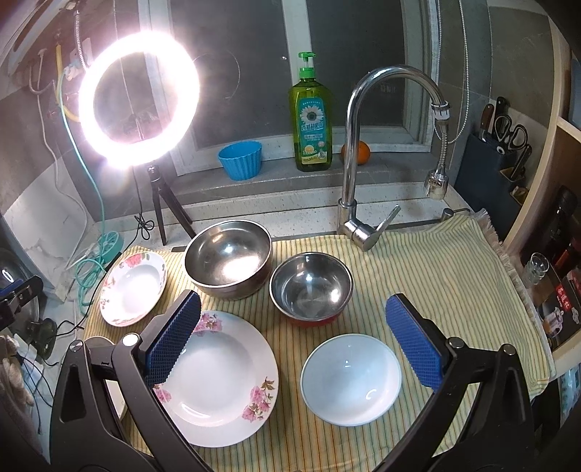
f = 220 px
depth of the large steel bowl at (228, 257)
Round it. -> 38 cm
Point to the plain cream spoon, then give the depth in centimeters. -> I'd need a view that shows the plain cream spoon, and this one doesn't.
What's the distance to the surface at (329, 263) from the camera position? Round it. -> 32 cm
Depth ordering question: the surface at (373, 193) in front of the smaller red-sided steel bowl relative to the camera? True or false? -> false
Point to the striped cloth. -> (435, 261)
